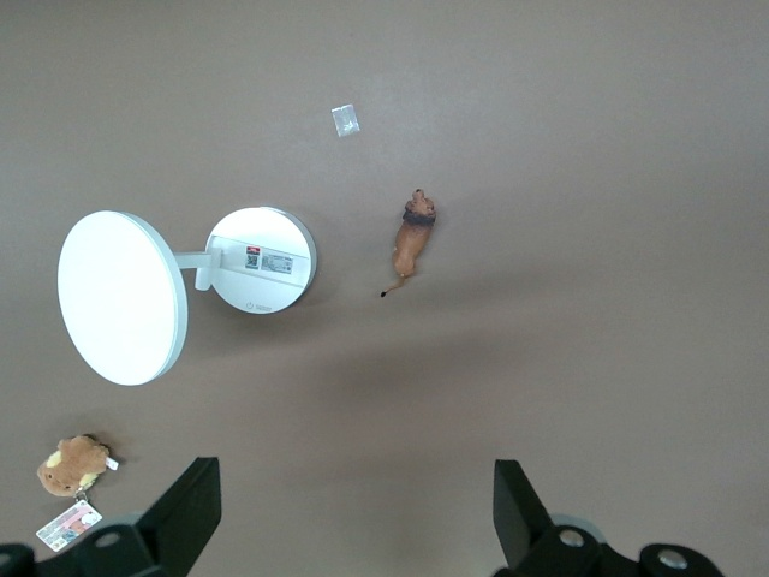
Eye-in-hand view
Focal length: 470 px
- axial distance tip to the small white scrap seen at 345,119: 36.1 cm
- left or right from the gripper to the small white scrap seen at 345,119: left
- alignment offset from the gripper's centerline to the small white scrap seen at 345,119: 3.7 cm to the left, then 22.0 cm up
